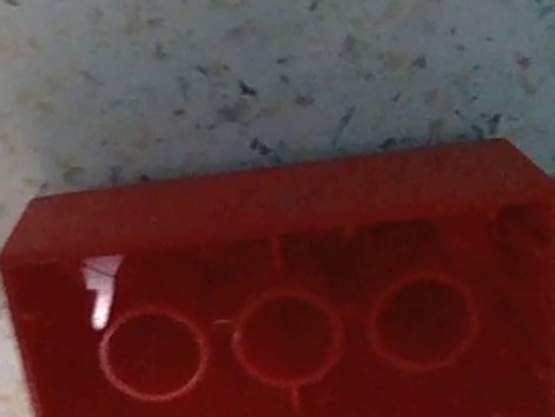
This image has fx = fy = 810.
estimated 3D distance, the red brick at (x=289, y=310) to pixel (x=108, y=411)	1.0 in
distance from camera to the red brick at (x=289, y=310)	3.9 in
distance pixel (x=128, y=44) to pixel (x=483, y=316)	2.2 in
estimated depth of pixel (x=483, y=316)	4.0 in
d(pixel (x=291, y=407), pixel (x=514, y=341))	1.1 in
